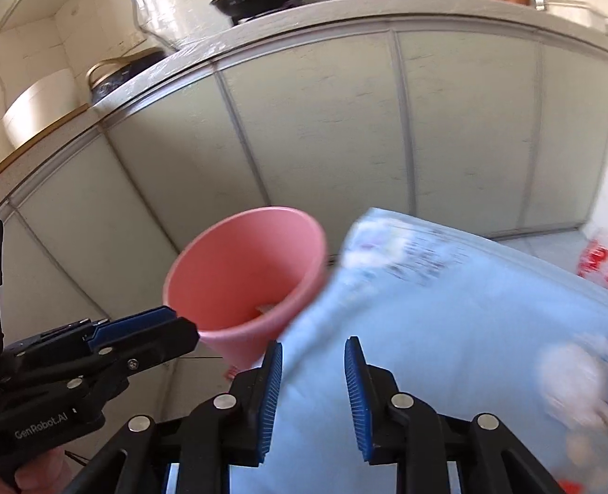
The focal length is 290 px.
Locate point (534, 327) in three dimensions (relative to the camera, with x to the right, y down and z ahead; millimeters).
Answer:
(209, 68, 194)

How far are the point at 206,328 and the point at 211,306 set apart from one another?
0.04 m

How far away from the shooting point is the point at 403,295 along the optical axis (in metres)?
0.26

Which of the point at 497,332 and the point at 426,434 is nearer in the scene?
the point at 426,434

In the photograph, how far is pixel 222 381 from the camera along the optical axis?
752 millimetres

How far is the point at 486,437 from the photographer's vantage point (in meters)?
0.05

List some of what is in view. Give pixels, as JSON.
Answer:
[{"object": "red scrap", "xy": [568, 488]}]

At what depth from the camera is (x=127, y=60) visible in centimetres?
62.9

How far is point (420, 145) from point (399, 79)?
6.95 inches

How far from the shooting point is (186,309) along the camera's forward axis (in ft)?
1.21

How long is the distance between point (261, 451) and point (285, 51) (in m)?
0.67

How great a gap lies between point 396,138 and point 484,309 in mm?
531

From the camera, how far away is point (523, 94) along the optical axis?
1.630 ft

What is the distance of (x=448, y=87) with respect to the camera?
537 mm

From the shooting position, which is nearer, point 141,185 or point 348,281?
point 348,281

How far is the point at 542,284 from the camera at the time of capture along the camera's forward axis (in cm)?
21.2

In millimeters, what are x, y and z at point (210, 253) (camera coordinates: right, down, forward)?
(-145, 9, 433)

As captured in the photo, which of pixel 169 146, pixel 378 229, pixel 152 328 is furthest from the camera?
pixel 169 146
